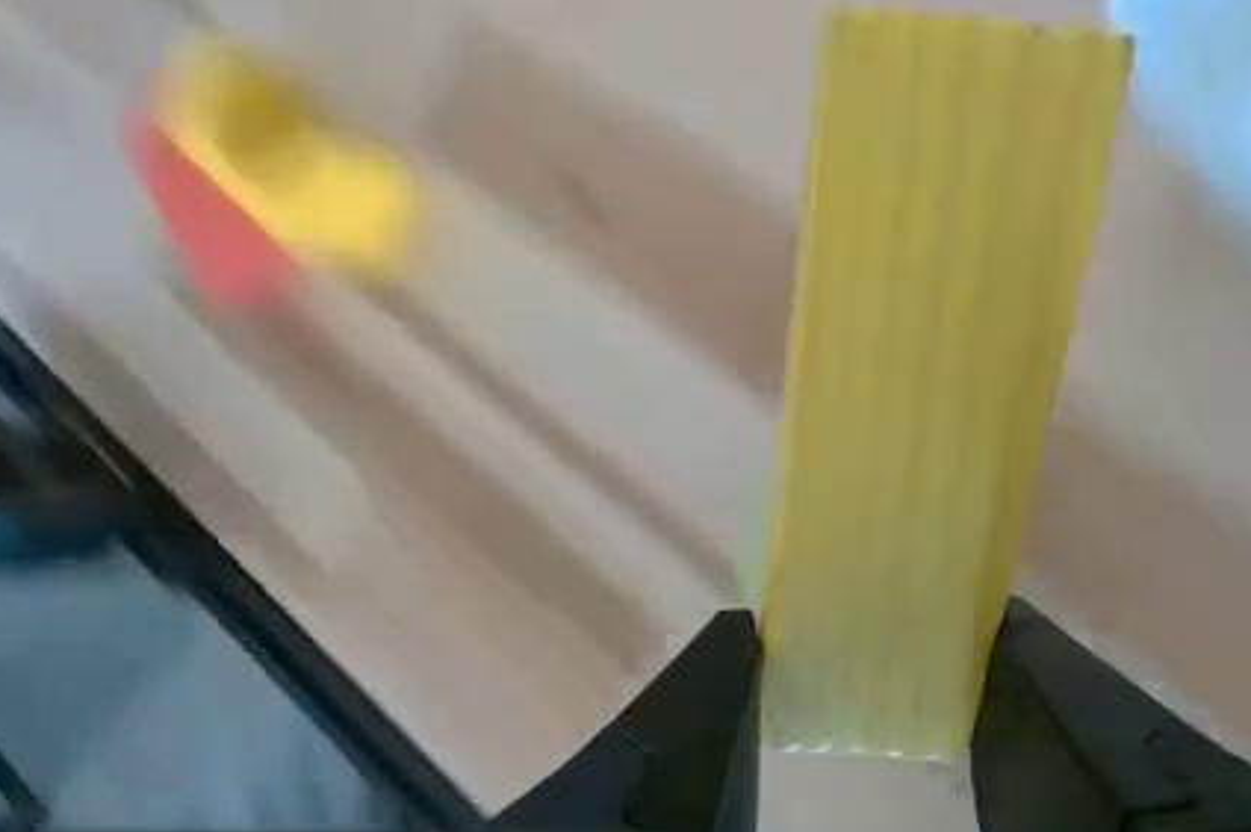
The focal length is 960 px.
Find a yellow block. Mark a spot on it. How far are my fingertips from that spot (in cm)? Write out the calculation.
Where the fingertips would meet: at (843, 646), depth ≈ 10.9 cm
Yellow block: at (963, 101), depth ≈ 7.4 cm
Ahead = object depth - fingertip depth = 7.4 - 10.9 = -3.5 cm
Right of the fingertips ≈ 0.6 cm
Down from the fingertips ≈ -4.8 cm
Distance = sqrt(ahead^2 + right^2 + down^2) = sqrt((-3.5)^2 + 0.6^2 + (-4.8)^2) = 6.0 cm
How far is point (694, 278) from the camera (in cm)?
23.0
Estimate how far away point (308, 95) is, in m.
0.28
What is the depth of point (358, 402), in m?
0.28
